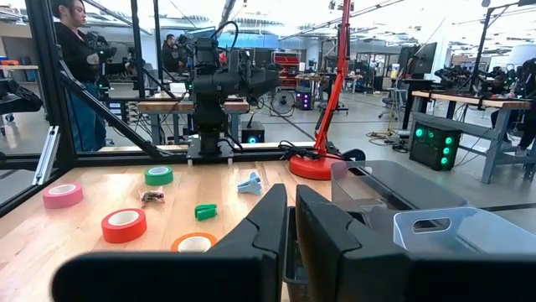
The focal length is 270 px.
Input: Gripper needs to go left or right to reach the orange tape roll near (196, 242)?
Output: left
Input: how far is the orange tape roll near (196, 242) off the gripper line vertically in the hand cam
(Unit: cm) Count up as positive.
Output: -19.9
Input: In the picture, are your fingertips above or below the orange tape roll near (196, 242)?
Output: above
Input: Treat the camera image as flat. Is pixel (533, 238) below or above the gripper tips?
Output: below
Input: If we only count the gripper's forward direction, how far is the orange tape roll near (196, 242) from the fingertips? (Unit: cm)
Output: 21.4
